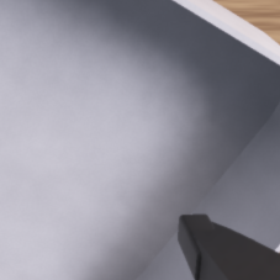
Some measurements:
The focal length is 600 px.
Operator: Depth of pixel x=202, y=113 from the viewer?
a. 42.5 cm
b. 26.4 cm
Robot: b
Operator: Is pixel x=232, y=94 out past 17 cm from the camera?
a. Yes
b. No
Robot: a
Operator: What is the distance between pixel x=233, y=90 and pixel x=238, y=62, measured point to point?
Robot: 1.3 cm
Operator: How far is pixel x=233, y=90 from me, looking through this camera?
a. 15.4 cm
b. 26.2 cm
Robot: b
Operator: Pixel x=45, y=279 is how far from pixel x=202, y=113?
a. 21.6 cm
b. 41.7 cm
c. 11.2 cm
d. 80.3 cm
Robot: c
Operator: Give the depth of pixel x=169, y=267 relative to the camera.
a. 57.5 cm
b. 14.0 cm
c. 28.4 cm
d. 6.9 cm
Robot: c
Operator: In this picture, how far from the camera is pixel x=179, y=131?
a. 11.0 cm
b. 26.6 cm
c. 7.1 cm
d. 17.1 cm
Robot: b
